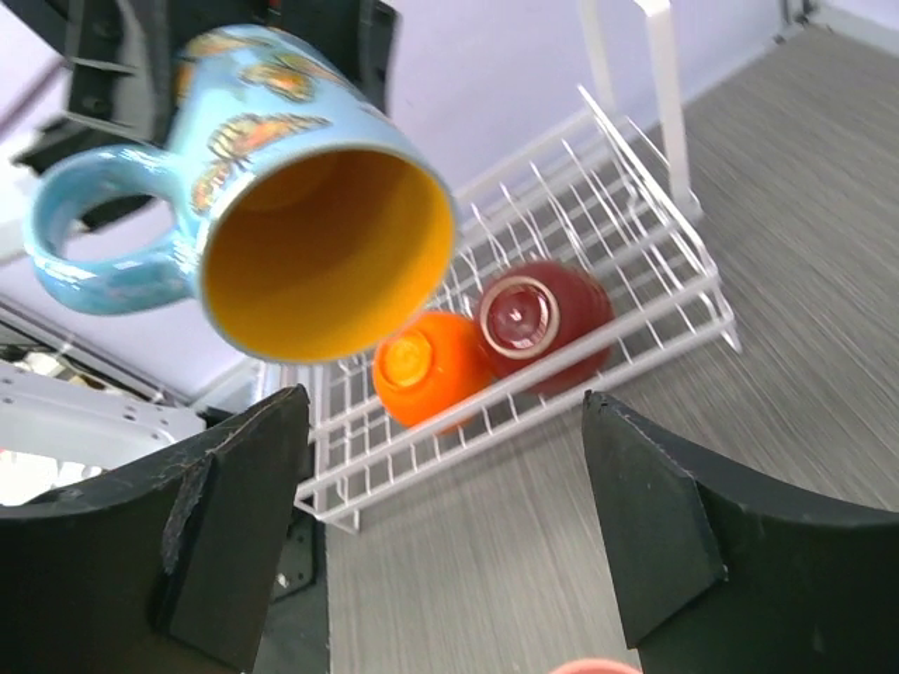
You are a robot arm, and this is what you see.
What distance lies between the orange bowl located at <431, 365> and the tips of the gripper? Use cm.
31
